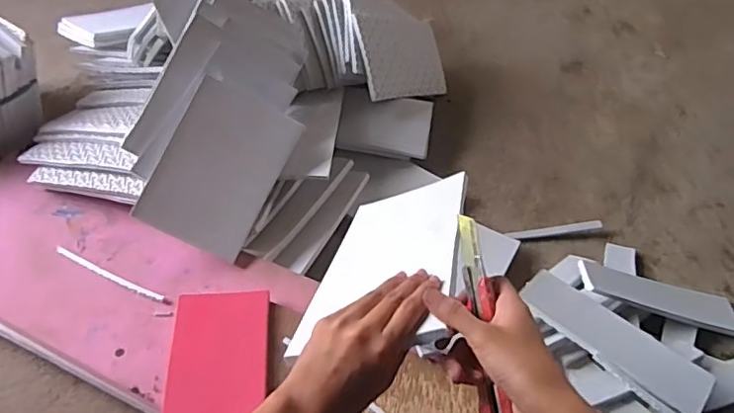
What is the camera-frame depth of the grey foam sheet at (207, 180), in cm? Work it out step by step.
Edge pixels: (257, 97), (182, 240)
Real span across the line of sight ≈ 27.0 cm
Span in pixels = √((257 - 182)² + (240 - 97)²) = 161 px
Focal length ≈ 570 px
Depth = focal length · real span / span in pixels = 570 · 27.0 / 161 = 95.6 cm
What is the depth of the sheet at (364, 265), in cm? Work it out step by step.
Edge pixels: (463, 172), (285, 358)
Real span across the line of sight ≈ 24.6 cm
Span in pixels = √((463 - 285)² + (358 - 172)²) = 257 px
Depth = focal length · real span / span in pixels = 570 · 24.6 / 257 = 54.6 cm
